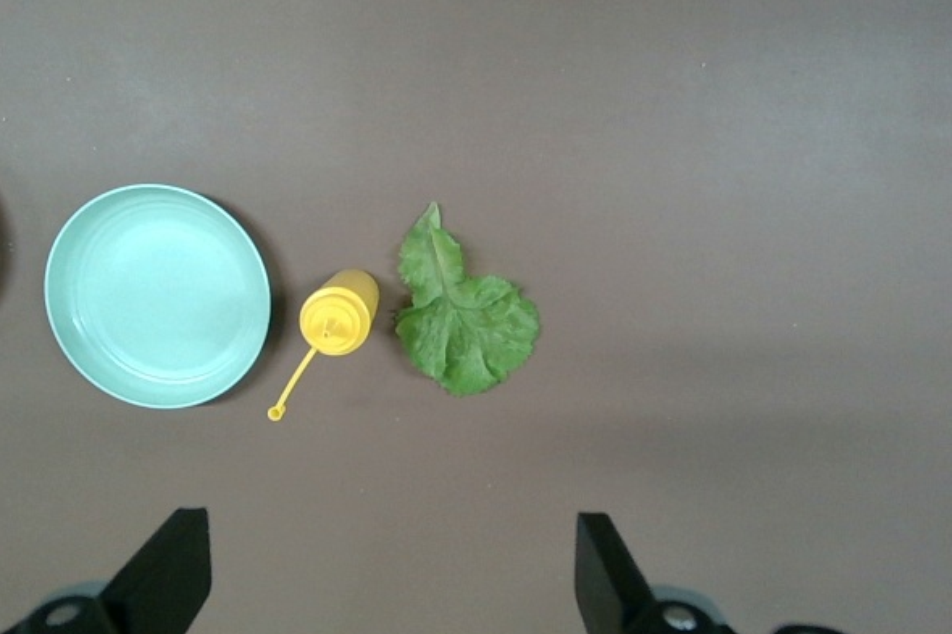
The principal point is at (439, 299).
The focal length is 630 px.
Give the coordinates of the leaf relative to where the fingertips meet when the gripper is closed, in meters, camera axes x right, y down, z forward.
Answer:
[0.034, -0.033, 0.390]
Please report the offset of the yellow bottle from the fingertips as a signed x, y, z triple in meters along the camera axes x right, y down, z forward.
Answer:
[-0.057, -0.050, 0.247]
